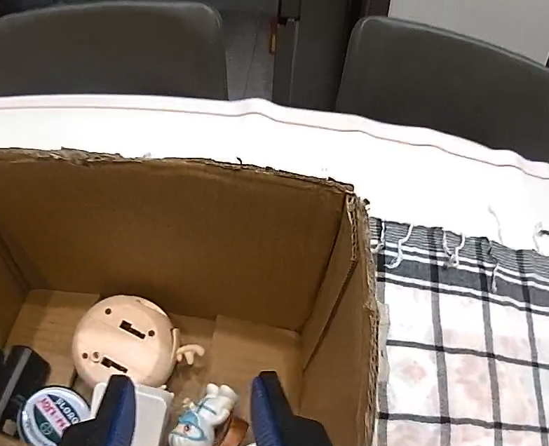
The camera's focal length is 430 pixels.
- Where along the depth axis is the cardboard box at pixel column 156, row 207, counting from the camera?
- 0.228m.
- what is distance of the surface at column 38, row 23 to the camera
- 0.498m.
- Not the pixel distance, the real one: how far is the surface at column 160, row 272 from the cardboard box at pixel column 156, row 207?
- 0.061m.
